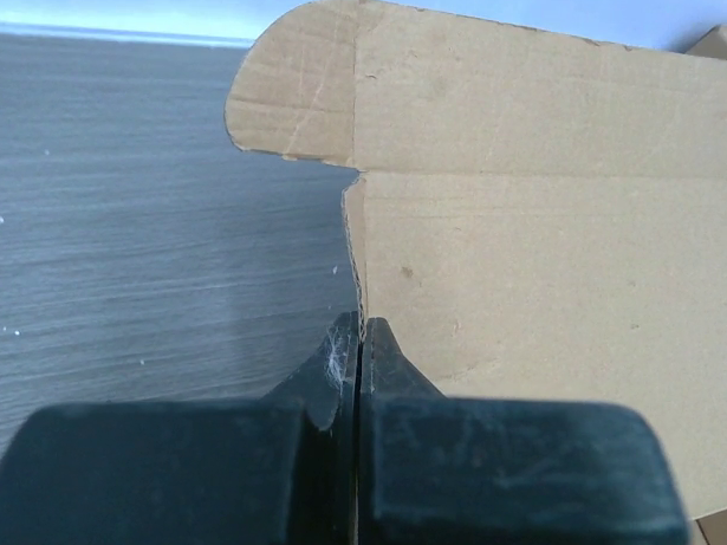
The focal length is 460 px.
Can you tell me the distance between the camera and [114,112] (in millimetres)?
321

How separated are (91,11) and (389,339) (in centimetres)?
38.0

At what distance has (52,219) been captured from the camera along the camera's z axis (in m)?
0.277

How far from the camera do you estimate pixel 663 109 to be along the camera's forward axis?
221 mm

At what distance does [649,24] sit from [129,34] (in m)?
0.535

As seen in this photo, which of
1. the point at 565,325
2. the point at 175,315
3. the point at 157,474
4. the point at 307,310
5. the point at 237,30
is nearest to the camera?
the point at 157,474

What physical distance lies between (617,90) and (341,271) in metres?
0.190

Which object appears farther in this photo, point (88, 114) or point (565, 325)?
point (88, 114)

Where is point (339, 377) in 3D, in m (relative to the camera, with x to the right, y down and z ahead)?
(-0.005, 0.021, 0.094)

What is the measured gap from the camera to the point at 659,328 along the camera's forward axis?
0.743ft

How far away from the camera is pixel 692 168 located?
0.243 metres

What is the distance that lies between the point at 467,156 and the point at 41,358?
0.241 metres

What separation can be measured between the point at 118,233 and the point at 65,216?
3.2 cm

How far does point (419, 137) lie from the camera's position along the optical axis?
180 mm

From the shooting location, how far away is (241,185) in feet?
1.068

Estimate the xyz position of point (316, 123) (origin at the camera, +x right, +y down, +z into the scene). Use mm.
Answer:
(-15, -49, 151)

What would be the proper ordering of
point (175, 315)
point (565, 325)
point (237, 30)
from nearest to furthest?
point (565, 325) < point (175, 315) < point (237, 30)

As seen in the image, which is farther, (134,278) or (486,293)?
(134,278)

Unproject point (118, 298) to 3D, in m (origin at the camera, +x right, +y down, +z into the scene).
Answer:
(-0.143, 0.015, 0.269)

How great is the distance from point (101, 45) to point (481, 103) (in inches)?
12.08

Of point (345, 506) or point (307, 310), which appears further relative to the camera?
point (307, 310)

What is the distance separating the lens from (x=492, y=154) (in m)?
0.201

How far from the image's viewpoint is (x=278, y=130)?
0.469 ft
